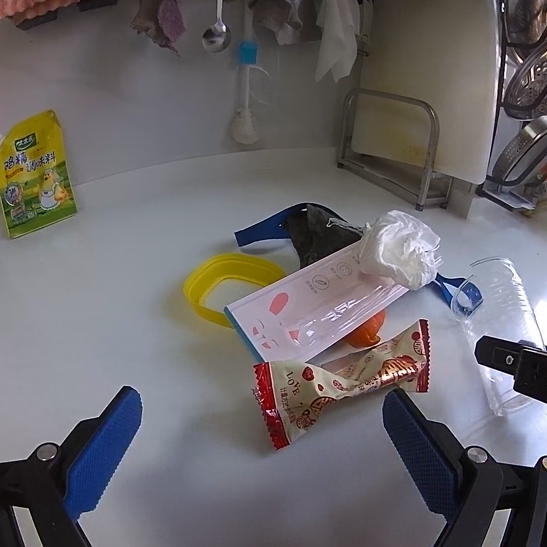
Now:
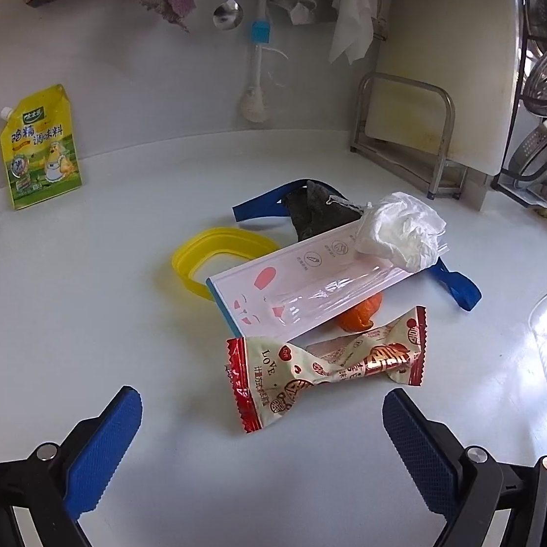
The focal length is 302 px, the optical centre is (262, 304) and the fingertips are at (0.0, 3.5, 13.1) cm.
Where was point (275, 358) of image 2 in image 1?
[299, 378]
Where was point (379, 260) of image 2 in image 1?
[381, 279]
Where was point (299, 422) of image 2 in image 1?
[322, 435]
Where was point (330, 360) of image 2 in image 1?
[345, 376]
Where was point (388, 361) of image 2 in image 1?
[400, 373]
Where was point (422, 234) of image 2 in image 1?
[421, 254]
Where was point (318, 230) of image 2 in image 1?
[321, 253]
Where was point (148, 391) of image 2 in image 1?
[168, 412]
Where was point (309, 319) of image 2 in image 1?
[323, 339]
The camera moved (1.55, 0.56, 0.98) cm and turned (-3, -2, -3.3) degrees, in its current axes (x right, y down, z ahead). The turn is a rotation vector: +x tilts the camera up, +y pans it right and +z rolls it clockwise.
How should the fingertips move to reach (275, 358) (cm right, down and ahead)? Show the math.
Match in image 1: (299, 378)
Lens distortion: small
With the camera's turn undone = (299, 378) rotated by (3, 2, 3.3) degrees = (305, 364)
Shift in x = 305 - 275 = 30 px
Pixels from centre = 305 - 262 = 43 px
Depth = (focal length * move right - pixels from centre * move ahead) / shift = (302 * 1.55 - 43 * 0.98) / 30 = (468.1 - 42.14) / 30 = 425.96 / 30 = 14.2 cm
Right of the camera = (x - centre x) * depth / focal length = (275 - 262) * 14.2 / 302 = 0.6 cm
Down from the camera = (y - centre y) * depth / focal length = (358 - 304) * 14.2 / 302 = 2.5 cm
From the fingertips = (right, down, depth) - fingertips = (0.6, 2.5, 14.2) - (0.0, 3.5, 13.1) = (0.6, -1.0, 1.1) cm
Would closing now pinch that exact spot? maybe
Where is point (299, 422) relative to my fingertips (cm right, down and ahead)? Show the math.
Match in image 1: (322, 435)
Lens distortion: too large to triangulate
Depth ~ 14.8 cm
Right of the camera ~ 1.9 cm
Down from the camera ~ 6.1 cm
From the fingertips = (right, down, depth) - fingertips = (1.9, 6.1, 14.8) - (0.0, 3.5, 13.1) = (1.9, 2.6, 1.7) cm
Would closing now pinch that exact spot? no
